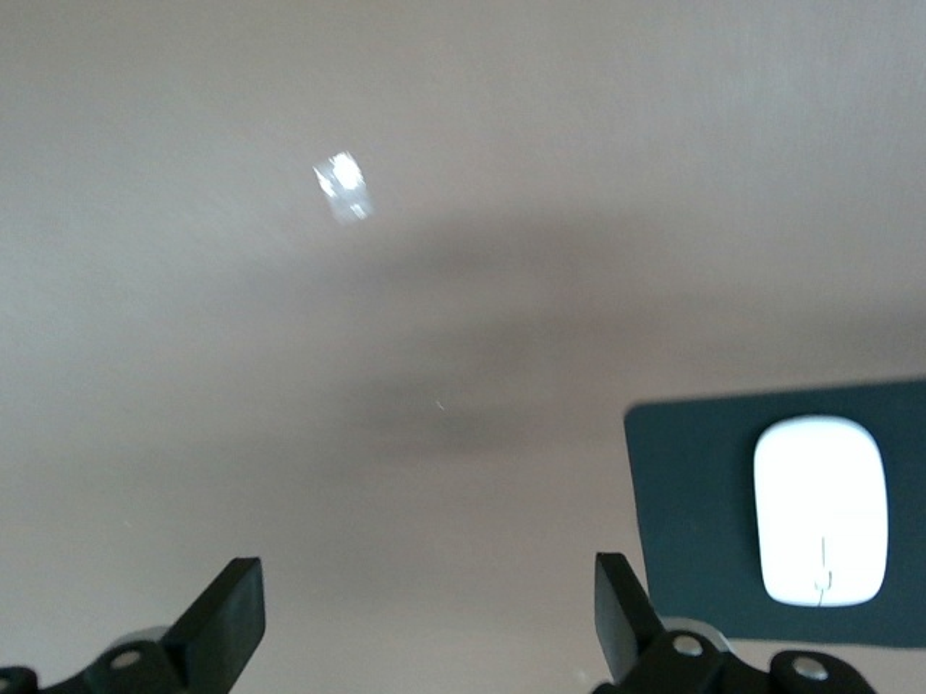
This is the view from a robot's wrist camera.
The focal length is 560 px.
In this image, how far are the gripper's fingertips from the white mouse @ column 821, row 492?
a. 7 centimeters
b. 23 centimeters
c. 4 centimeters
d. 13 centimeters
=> b
